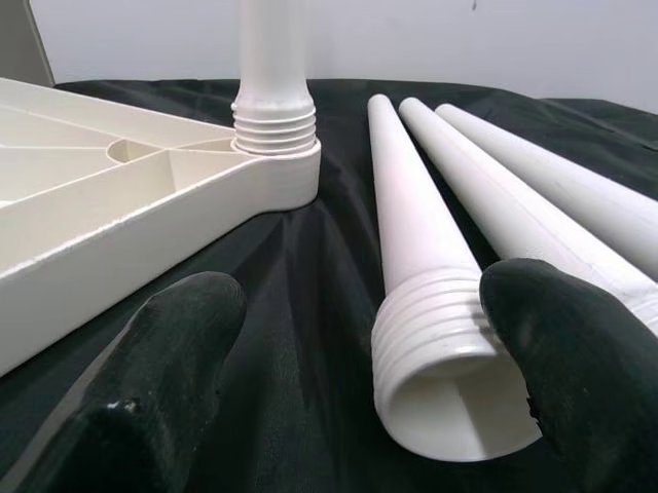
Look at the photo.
Operator: Give the depth of the spot at pixel (415, 39) relative to the camera. Report lengths in meters. Return JSON.
Robot: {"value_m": 0.544}
Operator: Would you say the spot at pixel (252, 124) lies more than 0.09 m from where the camera is? Return JSON.
Robot: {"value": true}
Operator: I need the actual distance from the spot at pixel (255, 119) to the spot at pixel (404, 32), not the on-screen one. Report lengths in meters. Return JSON.
Robot: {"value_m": 0.392}
Operator: Checking: how far is the spot at pixel (520, 285) from my camera right now? Report lengths in meters. Return JSON.
Robot: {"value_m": 0.083}
Operator: Along the viewing direction, how far away is the spot at pixel (439, 339)? Report lengths in meters. Return JSON.
Robot: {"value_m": 0.095}
Operator: Estimate the camera's range to the spot at pixel (255, 119). Report lengths in meters. Return JSON.
Robot: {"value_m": 0.233}
Operator: Estimate depth: the spot at pixel (404, 32). Report lengths in meters. Return JSON.
Robot: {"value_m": 0.539}
Operator: Where along the depth axis is the spot at pixel (262, 111), counting from the camera? Report lengths in meters. Return JSON.
Robot: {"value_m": 0.231}
